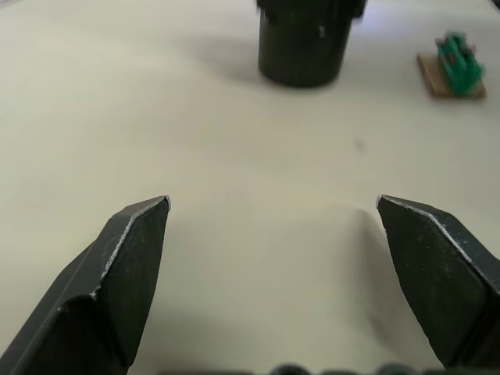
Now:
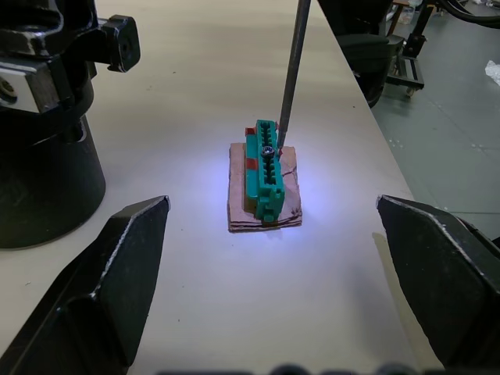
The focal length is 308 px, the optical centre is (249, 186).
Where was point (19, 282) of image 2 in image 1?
[310, 108]
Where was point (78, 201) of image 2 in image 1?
[335, 70]
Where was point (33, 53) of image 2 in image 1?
out of view
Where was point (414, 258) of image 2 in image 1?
on the gripper
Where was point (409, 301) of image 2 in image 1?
on the gripper
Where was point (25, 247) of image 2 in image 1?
[302, 95]
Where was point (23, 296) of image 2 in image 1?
[317, 114]
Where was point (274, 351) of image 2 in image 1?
[477, 146]
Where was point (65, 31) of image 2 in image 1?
out of view
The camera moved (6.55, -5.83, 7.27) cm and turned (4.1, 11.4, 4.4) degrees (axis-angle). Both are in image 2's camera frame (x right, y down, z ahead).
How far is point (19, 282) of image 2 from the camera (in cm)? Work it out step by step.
Same point in image 1: (310, 108)
Lens distortion: small
Without the rotation = (310, 108) rotated by (-4.1, -11.4, -4.4) degrees = (242, 130)
Parallax in x = 242 - 19 = 223 px
Pixels from centre = 242 - 249 = -7 px
Depth = (focal length * move right - pixels from centre * move ahead) / parallax = (308 * 6.55 - (-7) * 7.27) / 223 = (2017.4 - (-50.89)) / 223 = 2068.29 / 223 = 9.3 cm
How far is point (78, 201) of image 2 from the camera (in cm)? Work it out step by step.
Same point in image 1: (335, 70)
Lens distortion: small
Without the rotation = (335, 70) rotated by (-4.1, -11.4, -4.4) degrees = (263, 94)
Parallax in x = 263 - 78 = 185 px
Pixels from centre = 263 - 249 = 14 px
Depth = (focal length * move right - pixels from centre * move ahead) / parallax = (308 * 6.55 - 14 * 7.27) / 185 = (2017.4 - 101.78) / 185 = 1915.62 / 185 = 10.4 cm
